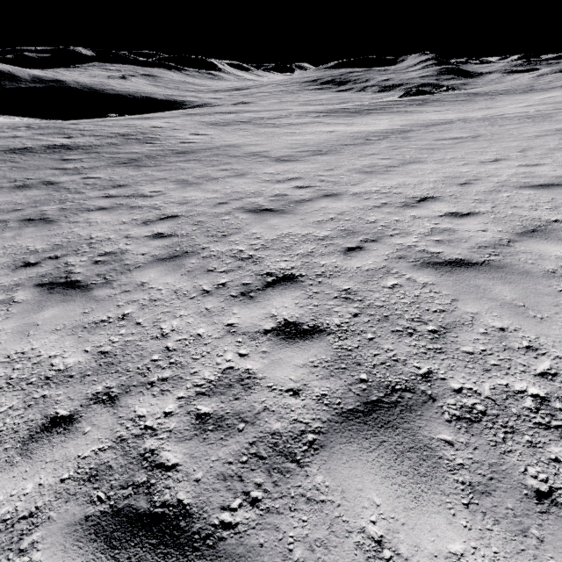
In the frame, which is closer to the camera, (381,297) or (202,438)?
(202,438)

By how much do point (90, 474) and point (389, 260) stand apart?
3.97m

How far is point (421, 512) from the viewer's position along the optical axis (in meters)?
1.68

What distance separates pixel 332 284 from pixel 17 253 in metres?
6.28

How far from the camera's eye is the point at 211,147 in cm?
1502

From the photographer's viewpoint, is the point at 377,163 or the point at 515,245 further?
the point at 377,163

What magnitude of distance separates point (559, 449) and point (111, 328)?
430 centimetres

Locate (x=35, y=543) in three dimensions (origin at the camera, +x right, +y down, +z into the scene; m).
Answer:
(-1.53, 1.64, 1.75)

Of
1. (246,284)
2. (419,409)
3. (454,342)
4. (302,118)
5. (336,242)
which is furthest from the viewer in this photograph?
(302,118)

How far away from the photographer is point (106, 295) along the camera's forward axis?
4.19 m

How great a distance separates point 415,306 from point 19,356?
4578 mm

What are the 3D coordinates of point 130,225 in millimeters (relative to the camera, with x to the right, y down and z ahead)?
(-3486, -1291, 6504)

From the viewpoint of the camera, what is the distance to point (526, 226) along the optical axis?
4449 mm

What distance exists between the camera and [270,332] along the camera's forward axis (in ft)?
10.3

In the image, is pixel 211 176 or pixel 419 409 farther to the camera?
pixel 211 176

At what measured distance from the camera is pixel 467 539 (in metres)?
1.56

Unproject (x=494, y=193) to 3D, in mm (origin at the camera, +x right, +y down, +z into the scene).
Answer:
(4411, -1802, 5797)

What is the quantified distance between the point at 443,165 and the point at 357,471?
904 centimetres

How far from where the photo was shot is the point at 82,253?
17.8 feet

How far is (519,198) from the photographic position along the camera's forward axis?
5.41 m

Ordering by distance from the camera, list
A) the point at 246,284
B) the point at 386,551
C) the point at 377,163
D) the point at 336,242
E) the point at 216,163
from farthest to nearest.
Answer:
the point at 216,163 → the point at 377,163 → the point at 336,242 → the point at 246,284 → the point at 386,551

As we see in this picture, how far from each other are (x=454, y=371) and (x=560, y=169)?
7410 mm

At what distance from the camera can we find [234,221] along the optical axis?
20.3 feet
